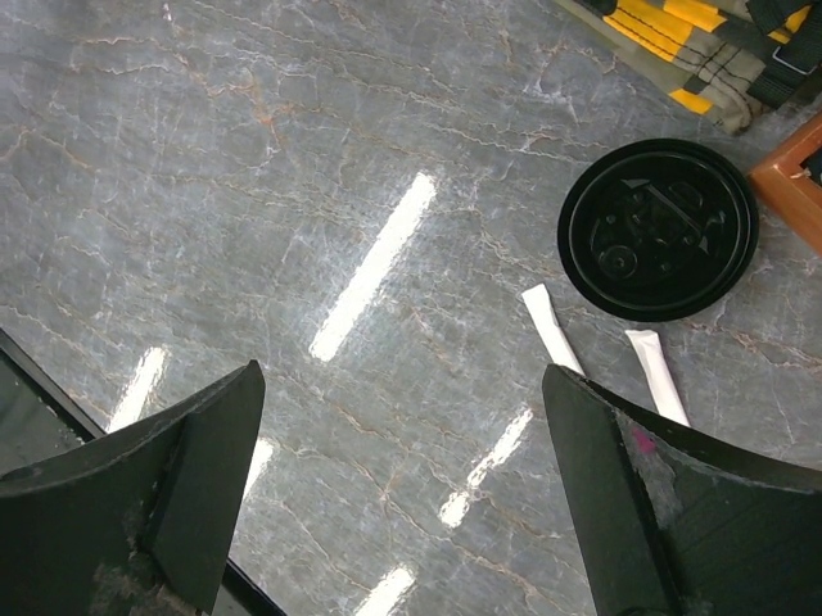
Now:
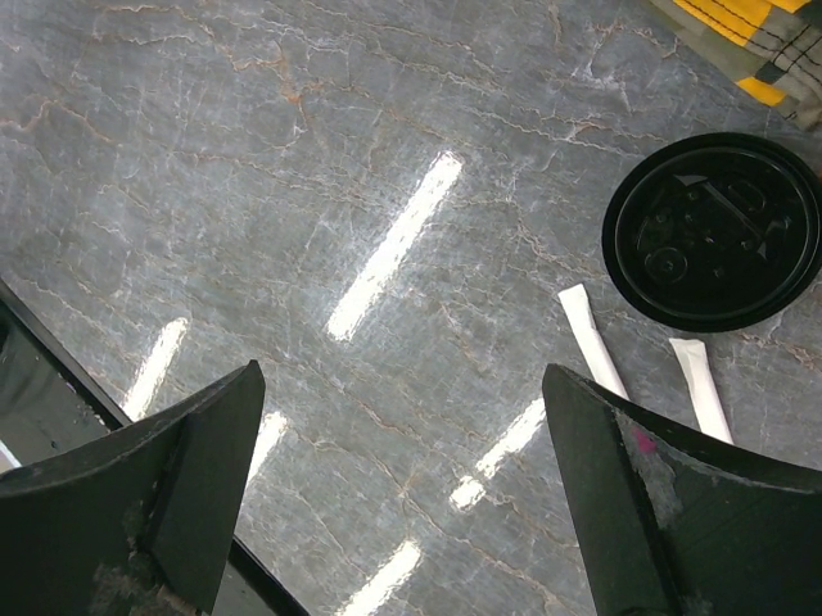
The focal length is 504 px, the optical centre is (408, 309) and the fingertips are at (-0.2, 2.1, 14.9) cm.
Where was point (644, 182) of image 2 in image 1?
[593, 186]
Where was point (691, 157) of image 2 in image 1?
[634, 161]
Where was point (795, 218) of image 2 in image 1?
[730, 214]
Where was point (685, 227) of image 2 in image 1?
[633, 226]
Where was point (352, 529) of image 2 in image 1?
[336, 535]
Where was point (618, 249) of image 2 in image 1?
[573, 249]
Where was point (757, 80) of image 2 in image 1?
[685, 91]
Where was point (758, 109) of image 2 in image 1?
[690, 117]
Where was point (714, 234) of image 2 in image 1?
[659, 231]
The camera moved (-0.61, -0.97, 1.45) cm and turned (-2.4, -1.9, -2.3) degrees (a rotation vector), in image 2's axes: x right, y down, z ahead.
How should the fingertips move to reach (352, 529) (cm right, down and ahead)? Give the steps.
In image 1: (336, 535)
Lens distortion: small
With the camera's turn undone = (336, 535) rotated by (2.4, 1.9, 2.3) degrees = (346, 507)
Parallax in y = 507 - 529 = -22 px
Pixels from centre = 507 - 309 = 198 px
Depth = (focal length · move down - pixels from centre · move ahead) / parallax = (504 · (-0.97) - 198 · 1.45) / (-22) = (-488.88 - 287.1) / (-22) = -775.98 / (-22) = 35.3 cm
Right of the camera = (x - centre x) · depth / focal length = (352 - 408) · 35.3 / 504 = -3.9 cm
Down from the camera = (y - centre y) · depth / focal length = (529 - 309) · 35.3 / 504 = 15.4 cm
From the fingertips = (right, down, depth) - fingertips = (-3.9, 15.4, 35.3) - (-0.2, 2.1, 14.9) = (-3.7, 13.3, 20.4) cm
Is that point where the fingertips would close? no
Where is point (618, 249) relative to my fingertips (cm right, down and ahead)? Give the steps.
In image 1: (573, 249)
Lens distortion: small
With the camera's turn undone = (573, 249) rotated by (2.4, 1.9, 2.3) degrees = (595, 234)
Parallax in x = 595 - 618 = -23 px
Pixels from centre = 595 - 408 = 187 px
Depth = (focal length · move right - pixels from centre · move ahead) / parallax = (504 · (-0.61) - 187 · 1.45) / (-23) = (-307.44 - 271.15) / (-23) = -578.59 / (-23) = 25.2 cm
Right of the camera = (x - centre x) · depth / focal length = (618 - 408) · 25.2 / 504 = 10.5 cm
Down from the camera = (y - centre y) · depth / focal length = (249 - 309) · 25.2 / 504 = -3.0 cm
From the fingertips = (right, down, depth) - fingertips = (10.5, -3.0, 25.2) - (-0.2, 2.1, 14.9) = (10.7, -5.1, 10.3) cm
Is that point where the fingertips would close? no
